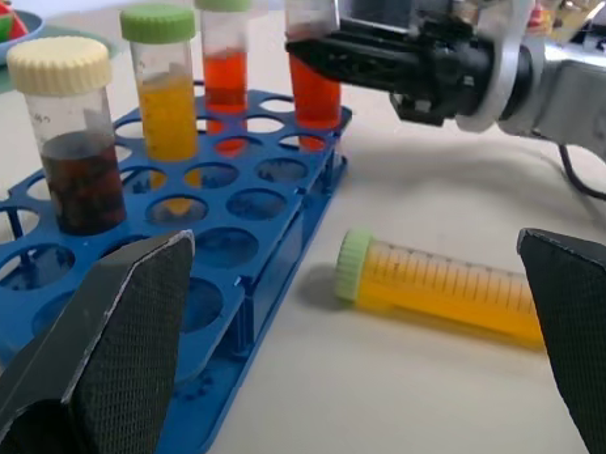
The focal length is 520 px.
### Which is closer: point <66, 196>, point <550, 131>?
point <66, 196>

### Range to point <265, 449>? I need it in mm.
approx. 189 millimeters

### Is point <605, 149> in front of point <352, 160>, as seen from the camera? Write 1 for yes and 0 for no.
1

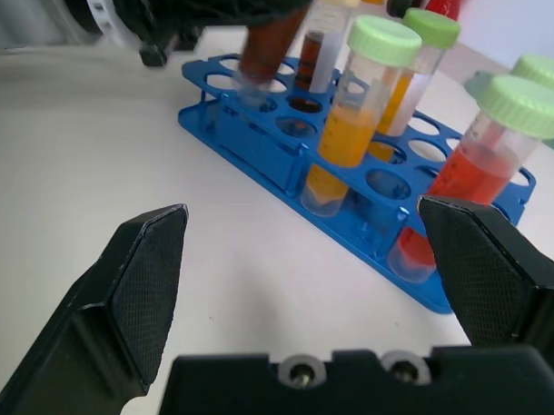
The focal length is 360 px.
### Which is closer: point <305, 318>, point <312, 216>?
point <305, 318>

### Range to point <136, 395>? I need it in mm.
approx. 70 millimeters

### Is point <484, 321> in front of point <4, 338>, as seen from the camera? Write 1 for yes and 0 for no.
1

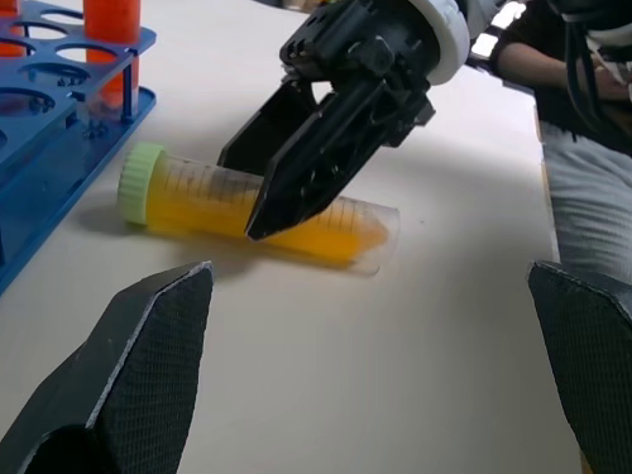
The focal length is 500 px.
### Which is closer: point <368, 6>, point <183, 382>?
point <183, 382>

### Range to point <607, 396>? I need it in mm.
approx. 73 millimeters

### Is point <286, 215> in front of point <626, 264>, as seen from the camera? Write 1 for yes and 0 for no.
1

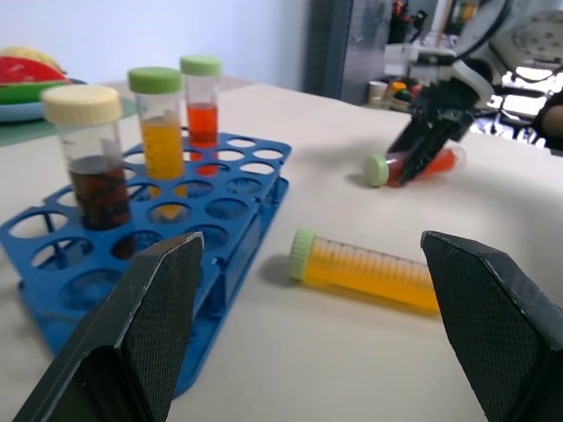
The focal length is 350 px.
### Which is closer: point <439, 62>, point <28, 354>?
point <28, 354>

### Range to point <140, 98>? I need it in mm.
approx. 234 millimeters

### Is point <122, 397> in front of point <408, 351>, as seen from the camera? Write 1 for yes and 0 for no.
1

